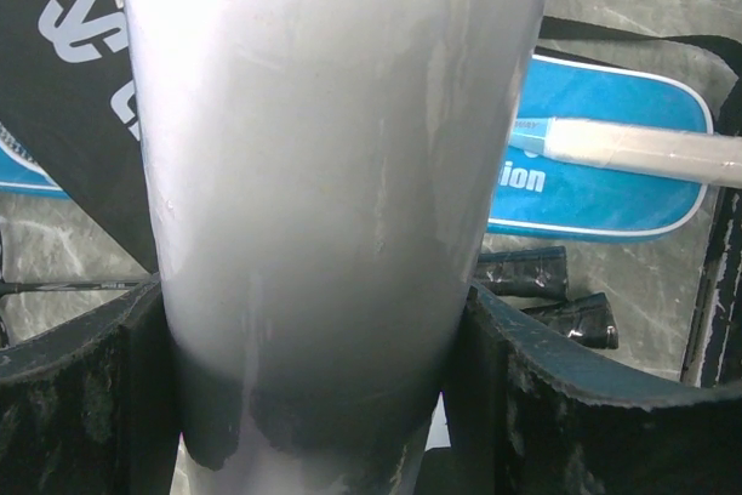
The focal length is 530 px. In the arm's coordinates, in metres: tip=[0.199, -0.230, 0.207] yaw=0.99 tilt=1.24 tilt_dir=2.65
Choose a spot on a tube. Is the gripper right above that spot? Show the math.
Tube: at (338, 131)
Spot straight below the gripper: (320, 268)
Gap right in the picture ≈ 0.029 m
Gap up in the picture ≈ -0.002 m
Picture right, in the arm's axes = (cos(yaw), sin(yaw)) = (cos(0.99), sin(0.99)) = (0.549, 0.836)
Picture up, in the arm's axes = (-sin(yaw), cos(yaw)) = (-0.836, 0.549)
Move = gap right · picture right + gap up · picture up = 0.029 · (0.549, 0.836) + (-0.002) · (-0.836, 0.549) = (0.018, 0.023) m
New position = tip + move = (0.199, -0.230) + (0.018, 0.023) = (0.217, -0.207) m
Distance to move = √(0.018² + 0.023²) = 0.029 m
Lined up (within 0.02 m)? 0.029 ≥ 0.02, so no
